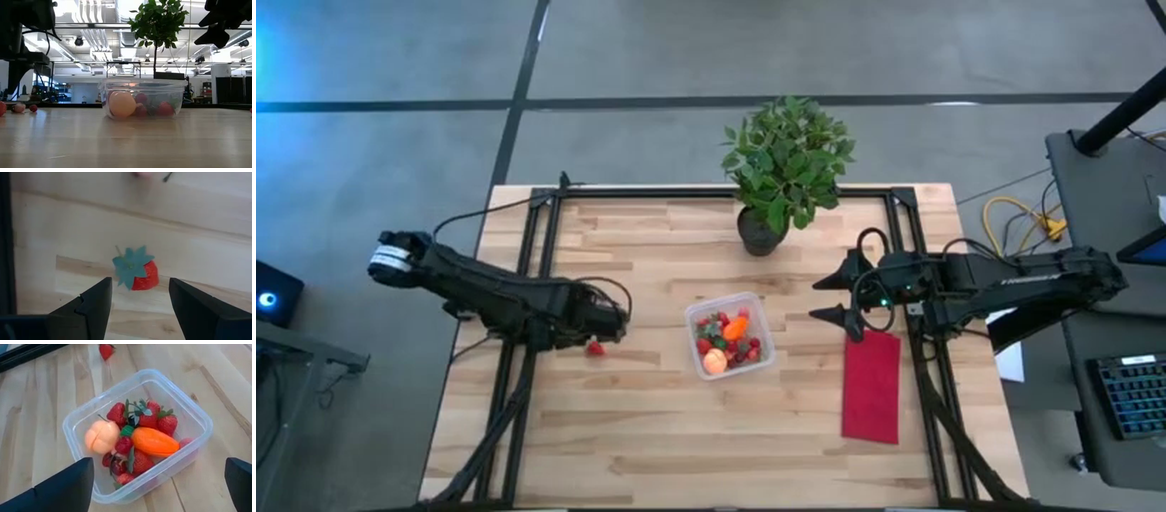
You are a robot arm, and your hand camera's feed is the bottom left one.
How wide must the gripper open to fit around the round peach fruit at pixel (101, 434)?
5.1cm
Along the viewing direction, how far away is the orange carrot at pixel (154, 440)?
31.9cm
How far away does the round peach fruit at pixel (101, 434) sit from the point where this was shot?
34.1cm
